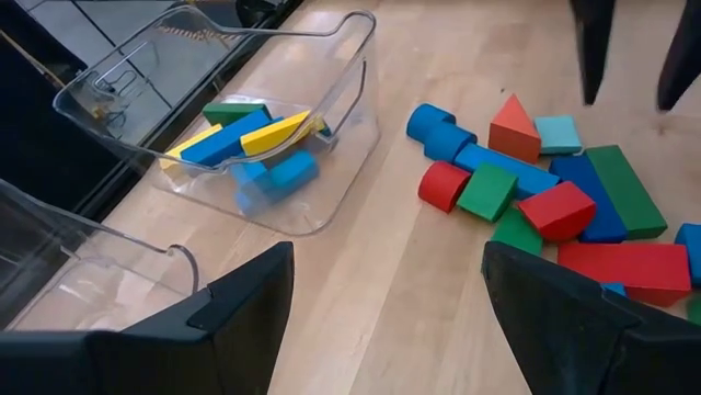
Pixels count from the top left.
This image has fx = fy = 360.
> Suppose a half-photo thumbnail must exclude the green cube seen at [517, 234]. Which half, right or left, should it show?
left
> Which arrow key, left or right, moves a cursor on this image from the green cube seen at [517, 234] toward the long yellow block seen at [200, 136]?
left
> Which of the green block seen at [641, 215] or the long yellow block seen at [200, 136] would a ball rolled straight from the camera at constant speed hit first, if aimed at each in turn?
the green block
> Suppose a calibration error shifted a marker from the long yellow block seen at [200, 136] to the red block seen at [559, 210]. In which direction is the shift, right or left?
right
